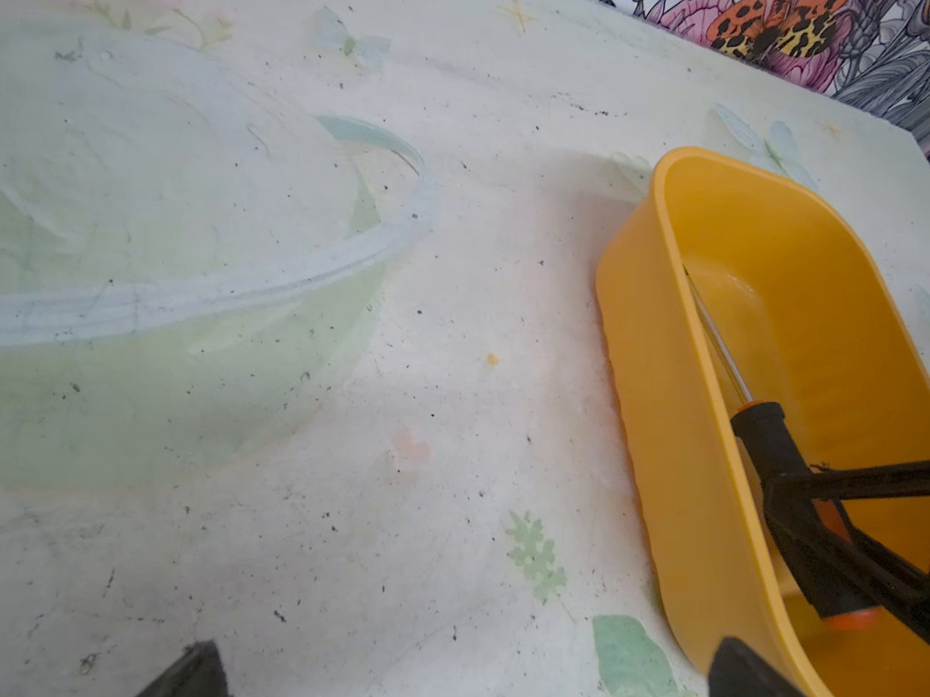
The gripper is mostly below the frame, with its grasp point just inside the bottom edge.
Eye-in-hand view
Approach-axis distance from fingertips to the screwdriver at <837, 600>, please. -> ~8.7 centimeters
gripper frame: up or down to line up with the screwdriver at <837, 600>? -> Down
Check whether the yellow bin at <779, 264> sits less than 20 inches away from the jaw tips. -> Yes
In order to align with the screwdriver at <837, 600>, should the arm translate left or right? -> Right
